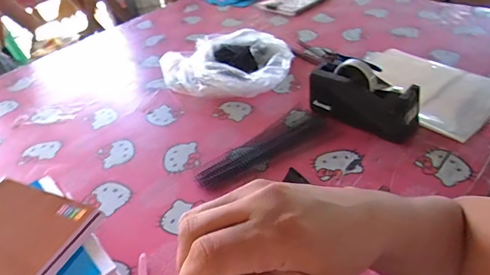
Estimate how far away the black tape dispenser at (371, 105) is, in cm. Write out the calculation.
Edge pixels: (309, 75), (418, 118)
Physical size ≈ 22.3 cm
Size in pixels = √((418 - 309)² + (118 - 75)²) = 117 px
Focal length ≈ 390 px
Depth = focal length × physical size / size in pixels = 390 × 22.3 / 117 = 74.3 cm
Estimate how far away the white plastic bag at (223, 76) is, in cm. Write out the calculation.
Edge pixels: (159, 62), (292, 62)
Physical size ≈ 33.0 cm
Size in pixels = 292 - 159 = 133 px
Depth = focal length × physical size / size in pixels = 390 × 33.0 / 133 = 96.8 cm
